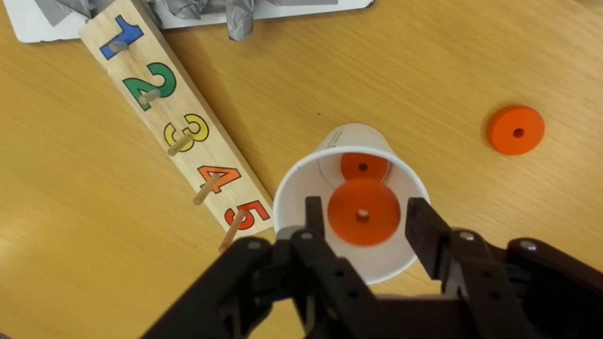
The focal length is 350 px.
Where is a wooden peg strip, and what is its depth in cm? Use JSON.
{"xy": [177, 112], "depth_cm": 27.2}
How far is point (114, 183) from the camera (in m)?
0.330
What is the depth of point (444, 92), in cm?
25.9
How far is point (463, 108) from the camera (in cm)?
26.2
